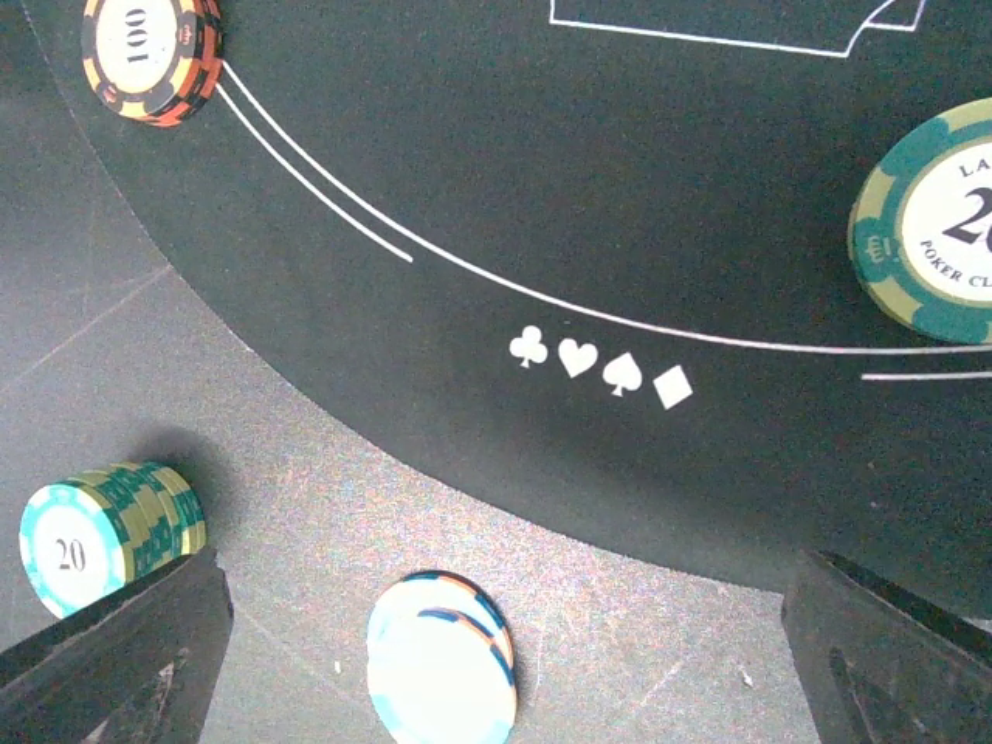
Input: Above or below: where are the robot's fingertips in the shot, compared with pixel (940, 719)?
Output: Above
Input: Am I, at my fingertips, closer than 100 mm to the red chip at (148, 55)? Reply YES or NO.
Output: NO
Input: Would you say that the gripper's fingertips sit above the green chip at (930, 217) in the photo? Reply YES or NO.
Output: NO
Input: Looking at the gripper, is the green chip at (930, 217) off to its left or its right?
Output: Right
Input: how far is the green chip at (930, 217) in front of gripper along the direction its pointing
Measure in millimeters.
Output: Approximately 32 mm
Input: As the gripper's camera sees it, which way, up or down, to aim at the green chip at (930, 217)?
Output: Up
